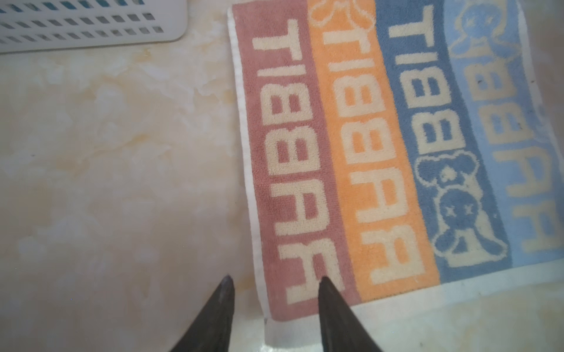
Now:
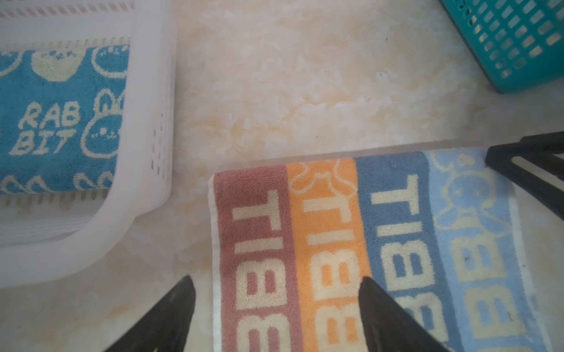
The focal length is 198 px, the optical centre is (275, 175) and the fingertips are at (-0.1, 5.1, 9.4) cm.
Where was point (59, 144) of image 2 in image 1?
out of view
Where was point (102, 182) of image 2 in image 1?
out of view
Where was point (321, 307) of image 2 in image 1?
[345, 123]
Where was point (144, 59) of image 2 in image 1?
out of view
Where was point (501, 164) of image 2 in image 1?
out of view
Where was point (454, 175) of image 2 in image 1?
[468, 4]
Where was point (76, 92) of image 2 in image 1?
out of view
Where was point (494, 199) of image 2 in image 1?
[505, 24]
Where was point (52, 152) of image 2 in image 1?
out of view
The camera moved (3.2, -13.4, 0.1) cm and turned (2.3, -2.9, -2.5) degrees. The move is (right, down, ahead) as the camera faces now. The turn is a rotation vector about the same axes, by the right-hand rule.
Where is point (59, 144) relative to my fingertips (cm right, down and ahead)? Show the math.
In image 1: out of view, so can't triangulate
Depth by eye ~ 17.1 cm
Right of the camera ~ -18.7 cm
Down from the camera ~ -2.5 cm
From the fingertips = (right, down, depth) - fingertips = (-18.7, -2.5, 17.1) - (-0.1, 5.1, 9.4) = (-18.6, -7.6, 7.7) cm
Between the fingers? no
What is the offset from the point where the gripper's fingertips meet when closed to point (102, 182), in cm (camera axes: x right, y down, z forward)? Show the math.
In image 1: out of view, so can't triangulate
Depth by eye ~ 15.7 cm
Right of the camera = (x - centre x) * depth / focal length = (102 - 275) * 15.7 / 198 = -13.7 cm
Down from the camera = (y - centre y) * depth / focal length = (182 - 175) * 15.7 / 198 = 0.6 cm
From the fingertips = (right, down, depth) - fingertips = (-13.7, 0.6, 15.7) - (-0.1, 5.1, 9.4) = (-13.6, -4.5, 6.3) cm
Between the fingers? no
